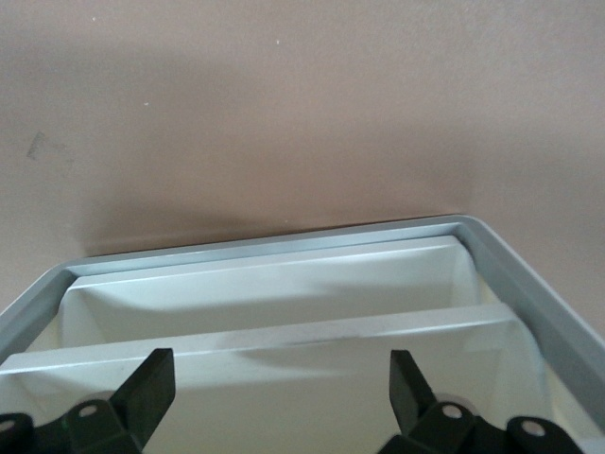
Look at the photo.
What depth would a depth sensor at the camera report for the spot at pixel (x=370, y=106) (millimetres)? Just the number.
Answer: 206
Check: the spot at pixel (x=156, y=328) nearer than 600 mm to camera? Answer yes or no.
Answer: Yes.
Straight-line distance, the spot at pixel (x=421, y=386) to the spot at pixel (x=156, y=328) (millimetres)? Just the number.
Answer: 188
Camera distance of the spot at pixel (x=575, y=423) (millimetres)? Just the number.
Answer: 135
